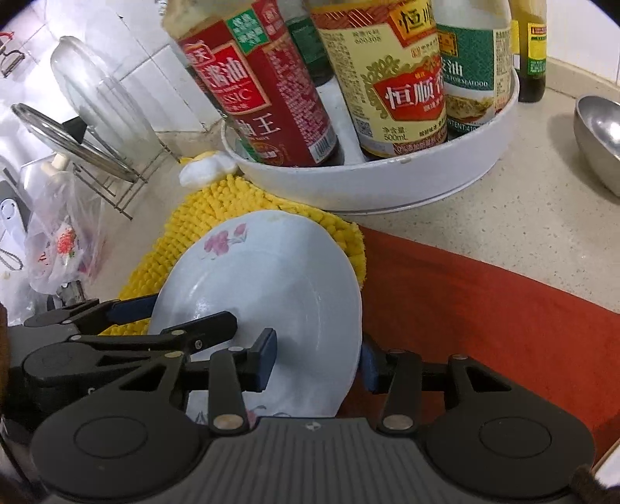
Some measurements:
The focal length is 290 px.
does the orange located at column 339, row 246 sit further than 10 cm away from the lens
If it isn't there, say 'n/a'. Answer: n/a
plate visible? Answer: yes
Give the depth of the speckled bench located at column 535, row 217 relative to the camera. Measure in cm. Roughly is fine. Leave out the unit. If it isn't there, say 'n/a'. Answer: 16
